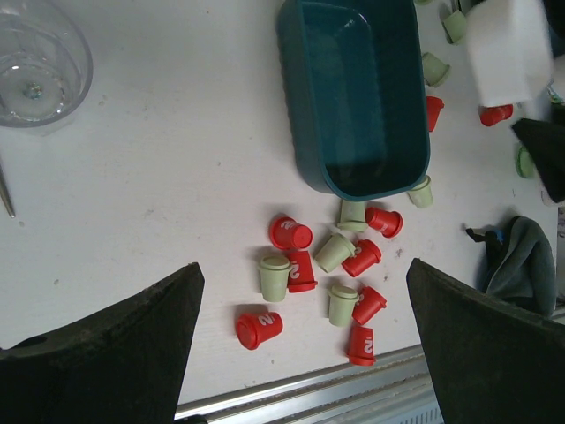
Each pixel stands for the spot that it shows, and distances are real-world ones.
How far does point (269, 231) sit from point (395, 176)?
0.17 meters

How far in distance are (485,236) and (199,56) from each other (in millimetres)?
511

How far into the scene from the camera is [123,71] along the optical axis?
1.019 feet

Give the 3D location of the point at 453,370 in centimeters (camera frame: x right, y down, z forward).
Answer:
(5.0, 4.6, 10.1)

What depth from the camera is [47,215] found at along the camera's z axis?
0.29 m

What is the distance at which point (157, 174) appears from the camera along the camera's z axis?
0.33 m

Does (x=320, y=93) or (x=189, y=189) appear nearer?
(x=189, y=189)

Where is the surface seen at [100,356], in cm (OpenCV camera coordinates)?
(-3.8, 3.0, 7.1)

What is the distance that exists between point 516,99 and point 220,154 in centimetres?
27.8

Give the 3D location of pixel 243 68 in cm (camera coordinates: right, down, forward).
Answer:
(-4.2, -15.4, 36.5)

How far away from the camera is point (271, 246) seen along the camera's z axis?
0.39 metres

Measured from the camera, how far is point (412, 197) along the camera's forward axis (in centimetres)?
47.7

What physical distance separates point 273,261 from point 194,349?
12.0cm

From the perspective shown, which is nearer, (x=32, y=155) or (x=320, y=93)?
(x=32, y=155)

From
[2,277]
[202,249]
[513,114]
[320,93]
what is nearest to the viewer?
[2,277]

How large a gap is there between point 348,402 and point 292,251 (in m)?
0.23

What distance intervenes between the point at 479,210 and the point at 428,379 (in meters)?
0.28

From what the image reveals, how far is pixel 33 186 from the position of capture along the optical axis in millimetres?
282

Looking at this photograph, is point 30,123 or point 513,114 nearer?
point 30,123

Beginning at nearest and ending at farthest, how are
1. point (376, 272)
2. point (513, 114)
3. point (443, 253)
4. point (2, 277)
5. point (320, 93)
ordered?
point (2, 277), point (320, 93), point (376, 272), point (443, 253), point (513, 114)

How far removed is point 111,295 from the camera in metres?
0.31

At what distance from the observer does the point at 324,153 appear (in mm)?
418

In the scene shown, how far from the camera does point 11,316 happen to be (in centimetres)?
27.8
